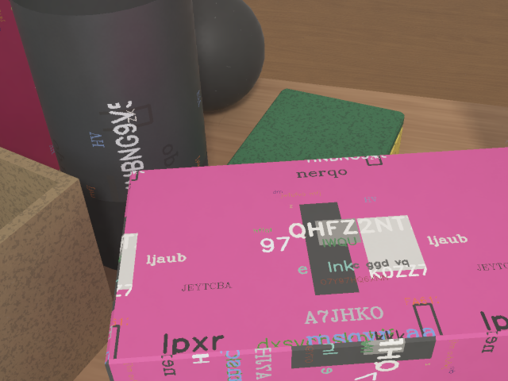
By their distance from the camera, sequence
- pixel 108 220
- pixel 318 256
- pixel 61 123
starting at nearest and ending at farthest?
pixel 318 256
pixel 61 123
pixel 108 220

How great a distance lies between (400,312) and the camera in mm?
153

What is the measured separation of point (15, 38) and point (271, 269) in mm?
169

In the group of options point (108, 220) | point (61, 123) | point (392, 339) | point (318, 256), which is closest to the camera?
point (392, 339)

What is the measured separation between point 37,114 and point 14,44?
0.036m

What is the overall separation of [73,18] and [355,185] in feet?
0.323

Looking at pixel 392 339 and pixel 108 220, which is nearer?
pixel 392 339

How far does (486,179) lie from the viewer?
0.623ft

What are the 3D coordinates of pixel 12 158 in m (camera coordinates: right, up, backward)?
(-0.078, 0.010, -0.201)

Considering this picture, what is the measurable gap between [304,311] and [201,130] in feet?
0.358

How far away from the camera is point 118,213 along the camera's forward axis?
24.0cm

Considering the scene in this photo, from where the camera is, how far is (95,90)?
0.670 feet

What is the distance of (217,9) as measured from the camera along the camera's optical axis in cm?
30.8

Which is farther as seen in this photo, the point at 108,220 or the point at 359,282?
the point at 108,220

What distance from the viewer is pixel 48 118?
0.225 m

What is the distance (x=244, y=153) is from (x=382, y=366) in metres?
0.144

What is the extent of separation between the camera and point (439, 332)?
14.9 centimetres

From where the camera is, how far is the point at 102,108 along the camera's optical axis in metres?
0.209

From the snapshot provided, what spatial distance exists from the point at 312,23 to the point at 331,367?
6.563ft

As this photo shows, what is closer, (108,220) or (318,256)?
(318,256)

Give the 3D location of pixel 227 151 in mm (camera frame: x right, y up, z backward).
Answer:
(-14, 20, -324)

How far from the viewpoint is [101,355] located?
23.2cm

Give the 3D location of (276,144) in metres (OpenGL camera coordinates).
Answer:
(0.010, 0.021, -0.283)
